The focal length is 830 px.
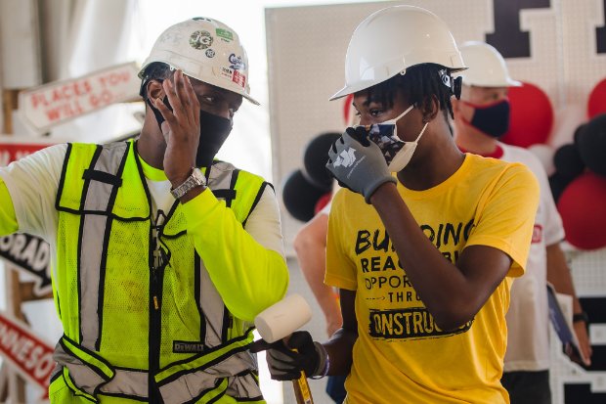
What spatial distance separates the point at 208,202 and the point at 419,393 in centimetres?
70

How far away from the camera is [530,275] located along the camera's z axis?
371cm

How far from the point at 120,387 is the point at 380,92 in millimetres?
1007

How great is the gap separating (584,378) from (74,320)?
3.51 metres

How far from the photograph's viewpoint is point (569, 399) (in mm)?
4809

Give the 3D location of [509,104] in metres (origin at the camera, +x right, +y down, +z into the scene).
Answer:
(1.09, -0.52, 4.37)

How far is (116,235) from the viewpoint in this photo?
7.04 ft

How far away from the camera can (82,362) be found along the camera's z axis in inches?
83.3

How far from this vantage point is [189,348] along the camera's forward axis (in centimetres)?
212

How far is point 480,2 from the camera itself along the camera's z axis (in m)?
4.90

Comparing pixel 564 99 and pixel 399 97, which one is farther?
pixel 564 99

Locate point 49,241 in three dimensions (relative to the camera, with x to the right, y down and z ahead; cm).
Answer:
(-68, 11, 223)

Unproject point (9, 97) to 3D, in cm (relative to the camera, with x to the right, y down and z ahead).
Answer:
(-177, -63, 497)

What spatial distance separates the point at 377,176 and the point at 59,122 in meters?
3.38

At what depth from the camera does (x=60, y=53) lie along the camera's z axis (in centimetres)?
558

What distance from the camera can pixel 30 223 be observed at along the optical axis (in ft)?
7.09

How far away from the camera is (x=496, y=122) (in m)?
4.02

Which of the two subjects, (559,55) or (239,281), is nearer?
(239,281)

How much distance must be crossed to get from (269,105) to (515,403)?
7.50 feet

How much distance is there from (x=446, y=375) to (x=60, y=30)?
437 centimetres
